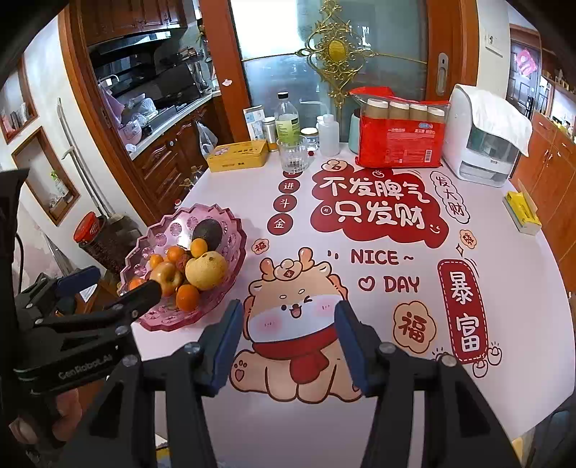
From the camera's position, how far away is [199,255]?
0.339 m

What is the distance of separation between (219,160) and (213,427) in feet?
2.178

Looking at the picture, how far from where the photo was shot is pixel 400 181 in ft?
1.684

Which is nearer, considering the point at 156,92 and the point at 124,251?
the point at 124,251

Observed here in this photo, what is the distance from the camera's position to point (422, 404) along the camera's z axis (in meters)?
0.214

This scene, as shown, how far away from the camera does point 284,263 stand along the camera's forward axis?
401 millimetres

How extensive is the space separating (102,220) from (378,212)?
1.400 metres

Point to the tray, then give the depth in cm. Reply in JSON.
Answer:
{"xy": [215, 211], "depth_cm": 42.1}

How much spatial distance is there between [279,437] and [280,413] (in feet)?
0.126

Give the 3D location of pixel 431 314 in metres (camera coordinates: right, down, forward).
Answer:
(0.237, 0.111, 0.300)

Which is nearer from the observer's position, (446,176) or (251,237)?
(251,237)

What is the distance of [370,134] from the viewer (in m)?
0.481

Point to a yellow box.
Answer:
[521,212]

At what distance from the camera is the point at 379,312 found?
1.049 ft

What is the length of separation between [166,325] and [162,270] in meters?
0.106

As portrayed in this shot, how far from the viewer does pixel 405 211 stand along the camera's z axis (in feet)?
1.461

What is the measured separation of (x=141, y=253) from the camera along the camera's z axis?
39.3 cm

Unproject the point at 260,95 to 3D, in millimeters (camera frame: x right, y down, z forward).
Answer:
(-96, -514, 609)

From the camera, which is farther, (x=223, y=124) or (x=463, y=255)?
(x=223, y=124)

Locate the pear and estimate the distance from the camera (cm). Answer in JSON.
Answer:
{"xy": [205, 268], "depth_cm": 31.8}
